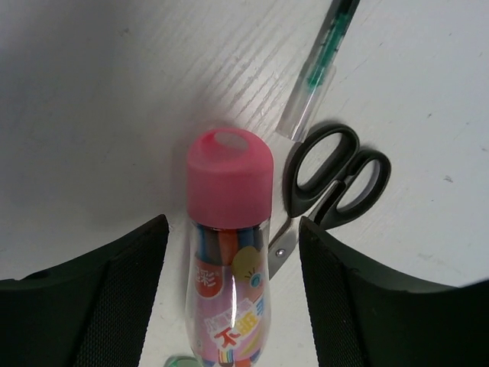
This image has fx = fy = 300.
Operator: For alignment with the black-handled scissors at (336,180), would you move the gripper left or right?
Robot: Right.
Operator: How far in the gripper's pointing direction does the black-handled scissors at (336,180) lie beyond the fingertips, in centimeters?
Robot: 4 centimeters.
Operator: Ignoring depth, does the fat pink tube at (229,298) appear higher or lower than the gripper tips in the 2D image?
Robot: Lower.
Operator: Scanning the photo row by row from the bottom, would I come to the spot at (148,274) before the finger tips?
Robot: Yes.
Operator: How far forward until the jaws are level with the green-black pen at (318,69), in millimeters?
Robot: 63 millimeters.
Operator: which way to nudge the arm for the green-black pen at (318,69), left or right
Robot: Right.
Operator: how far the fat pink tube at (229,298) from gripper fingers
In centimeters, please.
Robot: 4 centimeters.
